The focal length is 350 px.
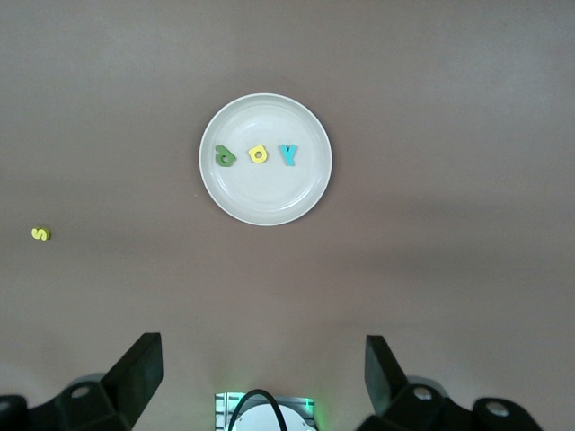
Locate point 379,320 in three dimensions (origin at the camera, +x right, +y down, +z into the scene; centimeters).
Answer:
(16.1, 18.5, 62.1)

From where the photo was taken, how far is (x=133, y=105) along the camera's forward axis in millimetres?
522

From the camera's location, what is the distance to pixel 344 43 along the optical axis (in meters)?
0.492

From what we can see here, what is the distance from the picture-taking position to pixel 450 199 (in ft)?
1.819

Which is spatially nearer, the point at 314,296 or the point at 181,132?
the point at 181,132

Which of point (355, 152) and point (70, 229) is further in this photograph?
point (70, 229)

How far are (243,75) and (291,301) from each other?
378 millimetres

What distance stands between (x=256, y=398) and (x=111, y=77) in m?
0.619

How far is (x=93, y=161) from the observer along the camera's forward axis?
548mm

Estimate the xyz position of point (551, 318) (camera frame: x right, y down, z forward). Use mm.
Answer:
(465, 181, 612)

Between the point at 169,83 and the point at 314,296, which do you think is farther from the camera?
the point at 314,296

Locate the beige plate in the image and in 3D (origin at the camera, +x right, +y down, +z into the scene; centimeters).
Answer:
(266, 197), at (-3.7, -3.0, 55.5)

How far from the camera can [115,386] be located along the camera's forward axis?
11.3 cm

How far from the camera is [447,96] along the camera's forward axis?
1.672 ft

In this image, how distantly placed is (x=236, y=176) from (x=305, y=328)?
29.9 cm

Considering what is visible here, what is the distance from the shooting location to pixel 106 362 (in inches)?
26.01

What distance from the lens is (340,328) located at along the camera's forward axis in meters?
0.627

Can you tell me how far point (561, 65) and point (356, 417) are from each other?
0.696m
